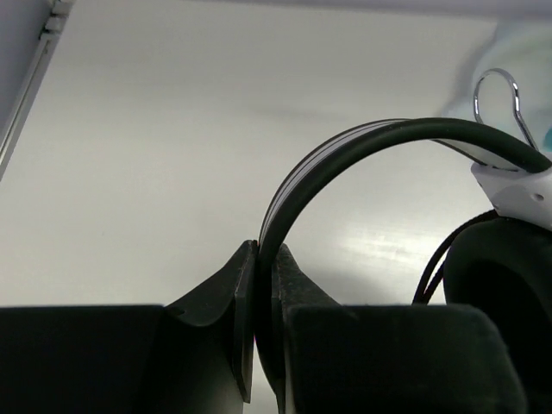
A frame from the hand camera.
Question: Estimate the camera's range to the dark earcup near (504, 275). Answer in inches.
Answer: 6.3

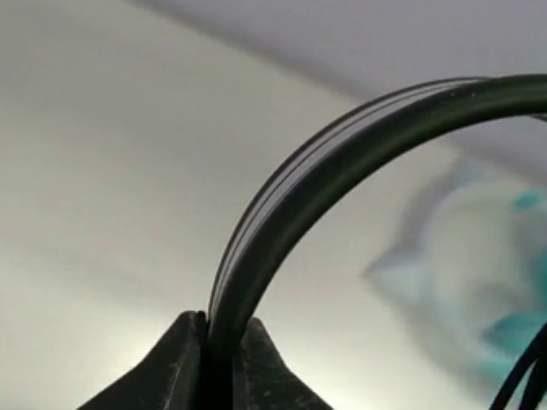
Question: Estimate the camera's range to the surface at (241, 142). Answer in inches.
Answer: 20.2

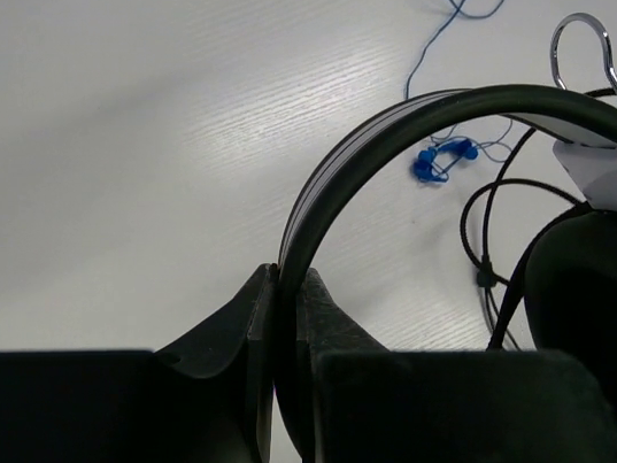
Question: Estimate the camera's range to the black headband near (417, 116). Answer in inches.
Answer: 4.4

